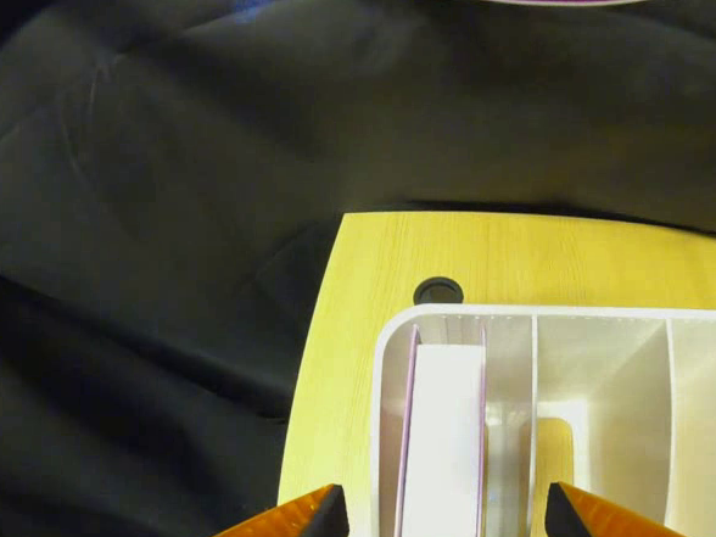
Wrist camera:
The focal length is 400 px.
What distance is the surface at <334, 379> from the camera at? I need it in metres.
Roughly 0.389 m from the viewpoint.

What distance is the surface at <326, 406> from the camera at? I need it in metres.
Roughly 0.374 m from the viewpoint.

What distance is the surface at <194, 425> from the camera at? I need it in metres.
Roughly 0.581 m from the viewpoint.

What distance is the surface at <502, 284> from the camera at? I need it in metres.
Roughly 0.407 m from the viewpoint.

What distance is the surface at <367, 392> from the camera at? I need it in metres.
Roughly 0.372 m from the viewpoint.

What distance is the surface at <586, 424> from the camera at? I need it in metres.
Roughly 0.289 m from the viewpoint.

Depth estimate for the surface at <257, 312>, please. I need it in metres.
The depth is 0.563 m.

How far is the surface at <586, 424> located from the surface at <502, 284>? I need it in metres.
The distance is about 0.194 m.

